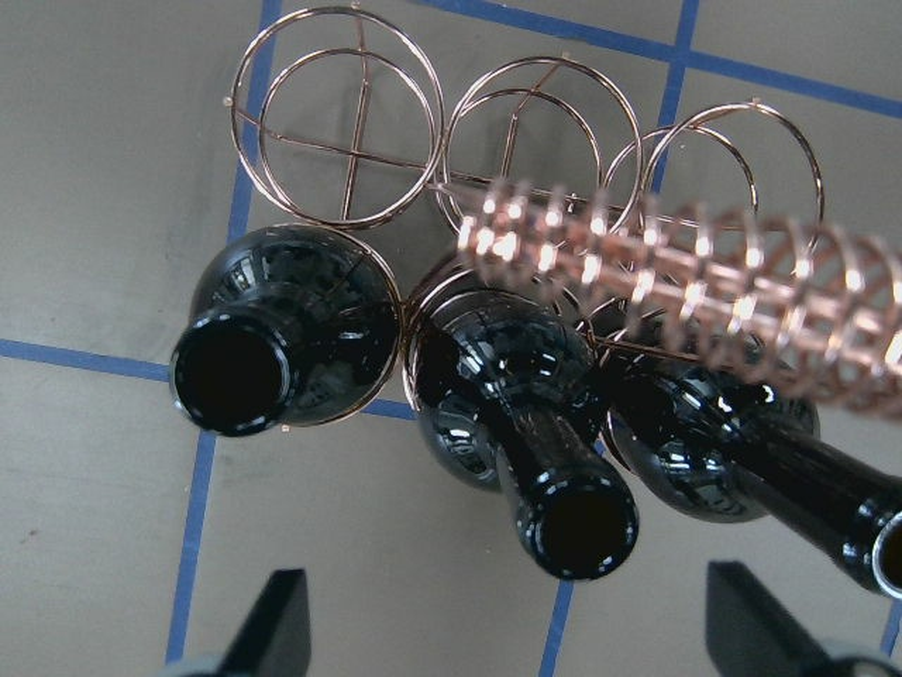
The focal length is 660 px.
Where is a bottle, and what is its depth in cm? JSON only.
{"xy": [289, 339], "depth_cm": 14.2}
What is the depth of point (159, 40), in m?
0.358
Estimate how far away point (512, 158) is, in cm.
38.6
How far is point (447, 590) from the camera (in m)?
0.416
